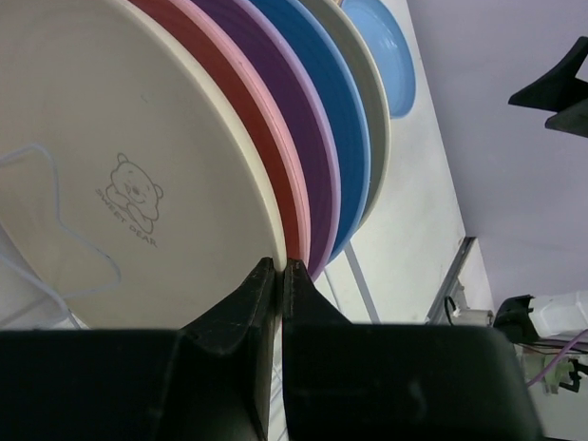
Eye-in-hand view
Depth-wise, pixel (544, 263) exceeds the cream plate seen at (112, 164) by 0.750m.
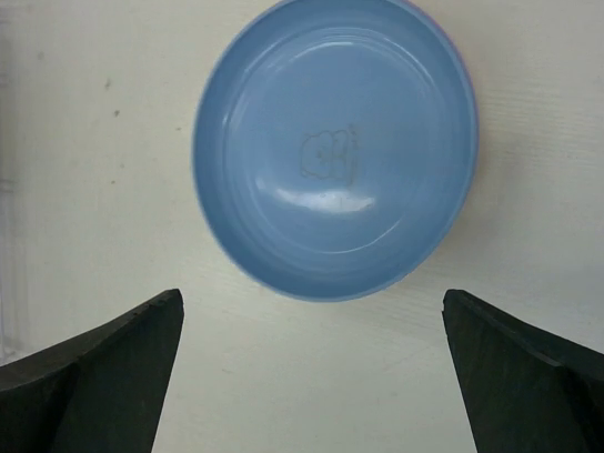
Depth-wise, pixel (197, 365) exceeds the blue plate seen at (333, 141) by 0.095m.
